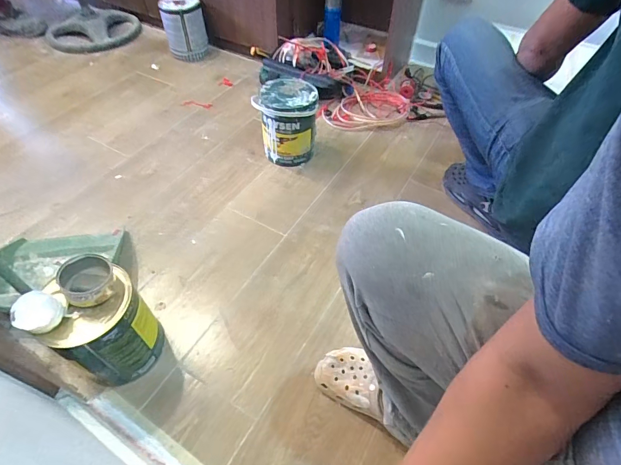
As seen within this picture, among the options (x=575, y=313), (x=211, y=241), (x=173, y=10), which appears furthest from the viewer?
(x=173, y=10)

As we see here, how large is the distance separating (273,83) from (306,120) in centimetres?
14.9

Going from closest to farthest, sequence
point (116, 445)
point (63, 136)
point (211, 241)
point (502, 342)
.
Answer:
point (502, 342)
point (116, 445)
point (211, 241)
point (63, 136)

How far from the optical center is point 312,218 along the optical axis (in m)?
1.015

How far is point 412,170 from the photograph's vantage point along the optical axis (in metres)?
1.169

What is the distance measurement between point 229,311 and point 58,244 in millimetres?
499

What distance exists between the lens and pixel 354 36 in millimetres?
1540

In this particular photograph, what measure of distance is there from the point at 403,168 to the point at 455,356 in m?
0.866

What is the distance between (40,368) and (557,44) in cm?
118.5

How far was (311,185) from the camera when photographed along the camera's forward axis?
3.668 ft

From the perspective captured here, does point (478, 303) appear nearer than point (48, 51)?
Yes

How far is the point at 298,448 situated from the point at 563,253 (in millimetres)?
607

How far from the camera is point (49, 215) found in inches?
40.56

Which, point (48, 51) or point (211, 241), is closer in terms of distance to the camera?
point (211, 241)

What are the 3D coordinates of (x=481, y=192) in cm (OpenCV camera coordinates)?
(45.4, -10.5, 97.0)

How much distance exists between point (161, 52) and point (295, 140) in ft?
3.335

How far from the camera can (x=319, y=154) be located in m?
1.195

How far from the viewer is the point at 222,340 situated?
2.638 ft

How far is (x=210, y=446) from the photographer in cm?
67.1

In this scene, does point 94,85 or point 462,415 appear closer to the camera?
point 462,415

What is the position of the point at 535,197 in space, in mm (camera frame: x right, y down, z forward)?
(366, -57, 593)

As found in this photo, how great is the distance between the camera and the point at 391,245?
377mm

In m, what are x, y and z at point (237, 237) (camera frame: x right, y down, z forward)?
(-0.199, 0.014, 0.988)
